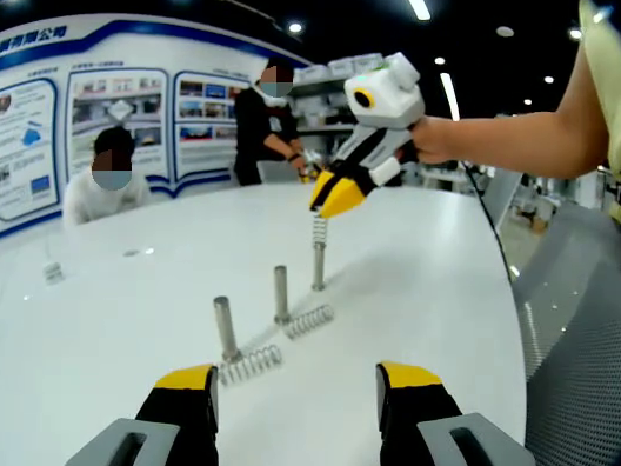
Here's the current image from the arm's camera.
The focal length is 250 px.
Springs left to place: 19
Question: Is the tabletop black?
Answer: No, the tabletop is white.

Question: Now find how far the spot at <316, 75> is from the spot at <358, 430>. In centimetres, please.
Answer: 289.3 cm.

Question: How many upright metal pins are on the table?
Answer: Three

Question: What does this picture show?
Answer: A white table holds metal pins and springs while a person's arm reaches in with a yellow-tipped gripper, with two other people and wall posters in the background.

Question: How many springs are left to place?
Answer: There are 19 springs left to place.

